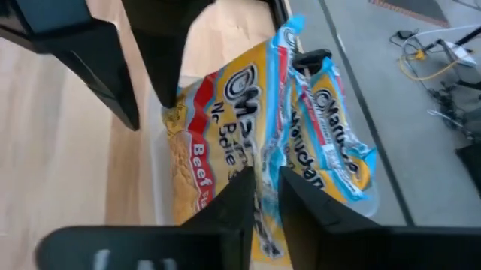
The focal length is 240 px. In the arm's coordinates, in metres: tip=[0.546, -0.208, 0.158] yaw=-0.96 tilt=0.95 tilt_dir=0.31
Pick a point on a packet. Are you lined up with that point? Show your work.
Packet: at (226, 122)
Spot straight below the gripper: (192, 229)
Error right in the picture ≈ -0.009 m, ignoring height (the point only appears right of the landing spot because of the viewpoint)
Error up in the picture ≈ 0.046 m
Picture right, in the arm's axes = (cos(yaw), sin(yaw)) = (cos(-0.96), sin(-0.96)) = (0.574, -0.819)
Picture up, in the arm's axes = (-sin(yaw), cos(yaw)) = (0.819, 0.574)
Move = error right · picture right + error up · picture up = -0.009 · (0.574, -0.819) + 0.046 · (0.819, 0.574) = (0.033, 0.034) m
New position = tip + move = (0.546, -0.208) + (0.033, 0.034) = (0.579, -0.174) m
Distance to move = √(0.033² + 0.034²) = 0.047 m
Lined up (within 0.02 m)? 0.047 ≥ 0.02, so no
